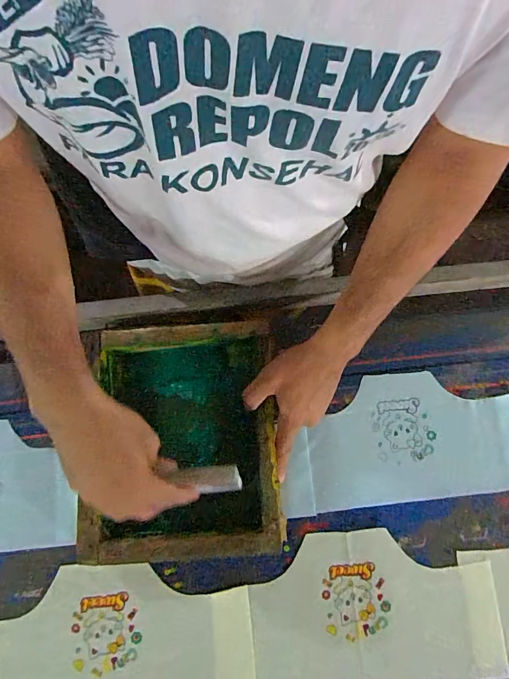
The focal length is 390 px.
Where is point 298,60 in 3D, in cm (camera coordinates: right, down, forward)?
(2.3, -14.8, 20.4)

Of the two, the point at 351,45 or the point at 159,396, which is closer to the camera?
the point at 351,45

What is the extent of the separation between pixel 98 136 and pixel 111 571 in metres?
0.45

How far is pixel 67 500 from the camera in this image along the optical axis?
0.46m

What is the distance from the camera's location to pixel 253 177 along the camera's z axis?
0.30m

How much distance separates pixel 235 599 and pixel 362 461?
22.0cm

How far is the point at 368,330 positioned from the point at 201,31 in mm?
317

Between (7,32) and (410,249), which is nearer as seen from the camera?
(7,32)

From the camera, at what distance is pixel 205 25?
190mm

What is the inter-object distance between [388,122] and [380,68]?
0.04 meters

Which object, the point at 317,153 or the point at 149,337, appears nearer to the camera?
the point at 317,153

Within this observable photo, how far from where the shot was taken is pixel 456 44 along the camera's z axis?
20.3 cm

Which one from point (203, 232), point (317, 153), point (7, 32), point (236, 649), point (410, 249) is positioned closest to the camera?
point (7, 32)

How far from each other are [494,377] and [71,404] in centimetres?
50.6

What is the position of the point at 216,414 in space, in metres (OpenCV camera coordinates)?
(-0.047, 0.094, 0.484)

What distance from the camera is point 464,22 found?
192 millimetres

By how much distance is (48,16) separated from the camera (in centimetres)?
18.4

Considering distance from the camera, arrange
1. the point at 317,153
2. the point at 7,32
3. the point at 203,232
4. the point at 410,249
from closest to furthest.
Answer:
the point at 7,32, the point at 317,153, the point at 203,232, the point at 410,249

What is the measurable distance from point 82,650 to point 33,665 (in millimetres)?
55

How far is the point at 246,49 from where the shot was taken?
0.20 m

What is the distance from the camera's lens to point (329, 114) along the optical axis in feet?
0.76

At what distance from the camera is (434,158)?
380 millimetres

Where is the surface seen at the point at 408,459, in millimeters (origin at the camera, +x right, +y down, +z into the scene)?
(194, 152, 486)
